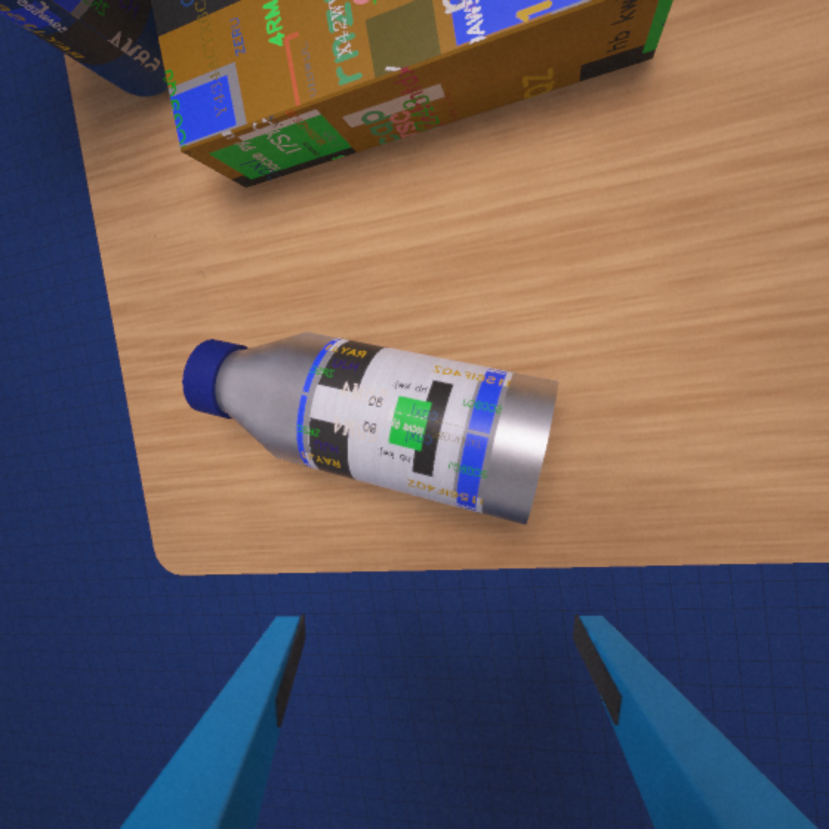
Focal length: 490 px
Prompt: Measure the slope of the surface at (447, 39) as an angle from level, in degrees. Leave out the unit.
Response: 0

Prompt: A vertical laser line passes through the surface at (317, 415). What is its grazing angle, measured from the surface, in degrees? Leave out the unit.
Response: 90

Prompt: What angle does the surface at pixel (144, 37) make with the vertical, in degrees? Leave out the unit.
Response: 0

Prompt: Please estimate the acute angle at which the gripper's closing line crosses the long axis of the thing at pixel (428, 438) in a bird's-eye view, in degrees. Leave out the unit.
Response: 10

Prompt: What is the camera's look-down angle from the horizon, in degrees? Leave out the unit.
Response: 74

